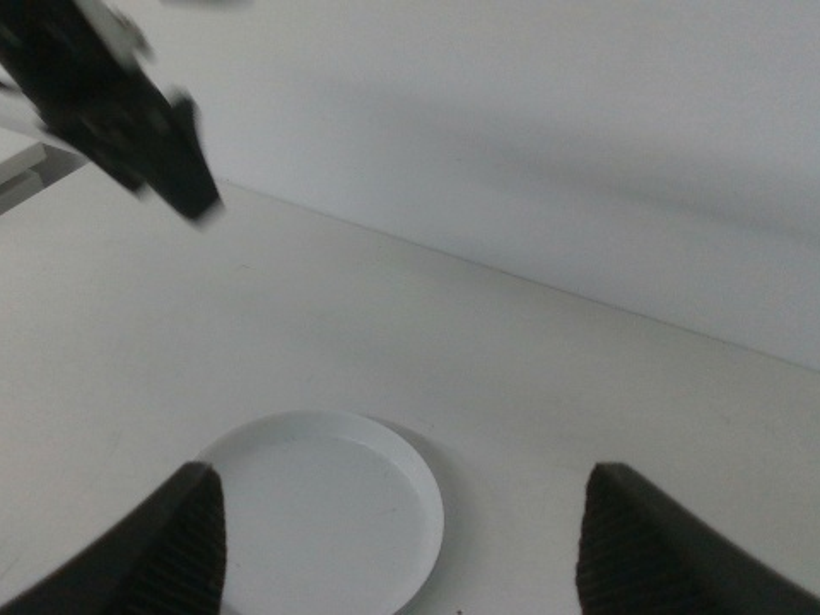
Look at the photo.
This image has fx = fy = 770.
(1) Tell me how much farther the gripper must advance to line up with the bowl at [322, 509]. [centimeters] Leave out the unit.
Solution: 35.3
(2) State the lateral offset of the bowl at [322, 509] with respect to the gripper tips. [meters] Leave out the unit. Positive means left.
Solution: 0.036
